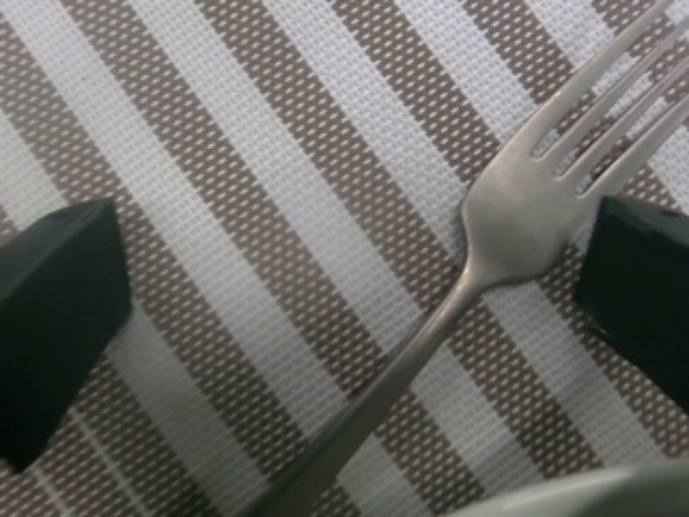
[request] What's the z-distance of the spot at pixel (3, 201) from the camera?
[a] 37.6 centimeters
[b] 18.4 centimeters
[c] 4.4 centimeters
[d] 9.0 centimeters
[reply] d
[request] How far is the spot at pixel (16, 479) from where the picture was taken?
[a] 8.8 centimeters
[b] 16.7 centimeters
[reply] a
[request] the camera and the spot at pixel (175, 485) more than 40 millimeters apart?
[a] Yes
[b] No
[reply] a
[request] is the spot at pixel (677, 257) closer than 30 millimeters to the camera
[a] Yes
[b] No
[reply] b
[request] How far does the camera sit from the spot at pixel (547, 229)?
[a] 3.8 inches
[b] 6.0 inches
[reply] a
